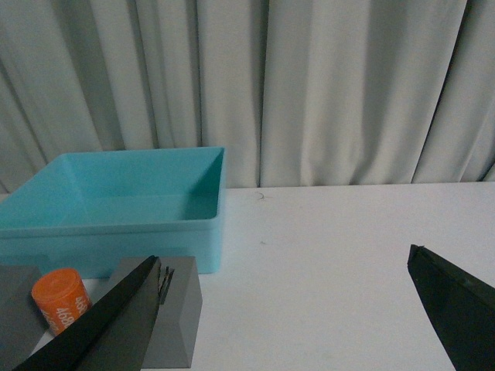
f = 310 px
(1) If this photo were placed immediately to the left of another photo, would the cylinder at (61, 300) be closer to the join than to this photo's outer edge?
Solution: No.
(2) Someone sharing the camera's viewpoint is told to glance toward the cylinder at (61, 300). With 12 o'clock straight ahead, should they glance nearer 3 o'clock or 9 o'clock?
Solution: 9 o'clock.
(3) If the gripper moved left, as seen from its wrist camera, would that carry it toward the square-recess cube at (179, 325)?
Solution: Yes.
